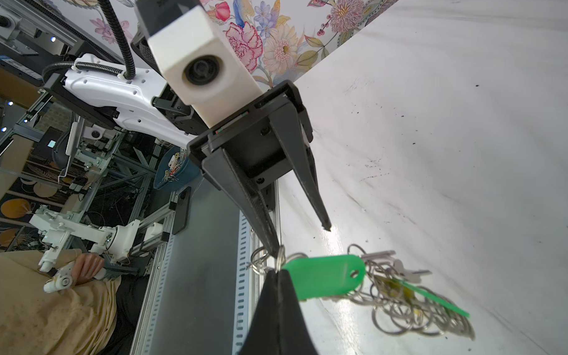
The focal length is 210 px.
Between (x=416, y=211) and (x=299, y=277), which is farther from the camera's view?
(x=416, y=211)

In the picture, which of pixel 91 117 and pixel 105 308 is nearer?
pixel 91 117

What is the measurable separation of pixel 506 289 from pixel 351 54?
1.585 feet

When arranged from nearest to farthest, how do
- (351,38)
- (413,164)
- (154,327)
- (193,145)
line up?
(193,145) < (413,164) < (351,38) < (154,327)

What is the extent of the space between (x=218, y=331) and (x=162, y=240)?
0.42 metres

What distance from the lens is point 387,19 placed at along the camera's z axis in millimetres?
478

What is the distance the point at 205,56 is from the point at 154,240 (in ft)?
2.74

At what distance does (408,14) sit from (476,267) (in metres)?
0.47

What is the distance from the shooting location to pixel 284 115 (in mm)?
146

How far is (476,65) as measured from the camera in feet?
1.07

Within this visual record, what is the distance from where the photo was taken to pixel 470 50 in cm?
33.9

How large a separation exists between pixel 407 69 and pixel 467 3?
137 millimetres

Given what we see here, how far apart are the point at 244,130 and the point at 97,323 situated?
1.02m

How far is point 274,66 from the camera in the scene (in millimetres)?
645

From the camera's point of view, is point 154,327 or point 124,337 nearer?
point 154,327

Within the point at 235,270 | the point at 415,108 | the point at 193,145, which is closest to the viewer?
the point at 193,145

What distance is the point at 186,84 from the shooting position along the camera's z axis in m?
0.11

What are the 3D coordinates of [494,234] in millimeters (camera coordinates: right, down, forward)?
(238, 60, 251)

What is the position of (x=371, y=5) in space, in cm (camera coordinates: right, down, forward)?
(22.9, -42.4, 53.4)

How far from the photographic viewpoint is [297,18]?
1.786 ft

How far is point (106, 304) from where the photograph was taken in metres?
0.80

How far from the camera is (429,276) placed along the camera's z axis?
0.895 feet

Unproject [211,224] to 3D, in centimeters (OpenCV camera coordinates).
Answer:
(-21.3, 12.7, 60.8)
